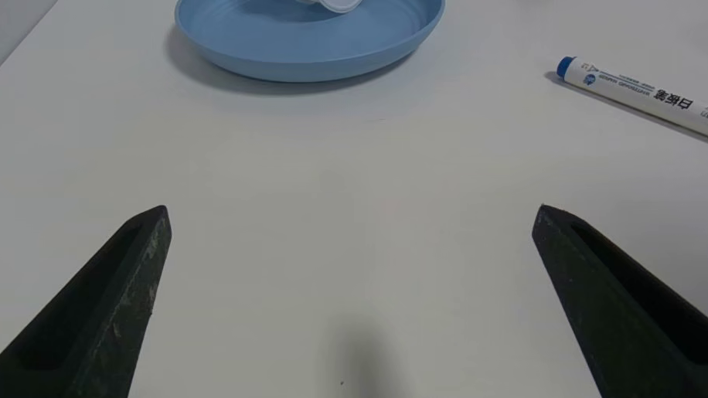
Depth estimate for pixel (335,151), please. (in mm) The camera is 286 mm from pixel (335,151).
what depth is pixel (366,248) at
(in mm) Roughly 231 mm from the viewpoint.
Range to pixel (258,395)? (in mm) The camera is 176 mm from pixel (258,395).
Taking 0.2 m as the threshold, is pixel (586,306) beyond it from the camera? no
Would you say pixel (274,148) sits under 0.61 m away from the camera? yes
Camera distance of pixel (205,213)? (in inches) The camera is 9.7 in from pixel (205,213).
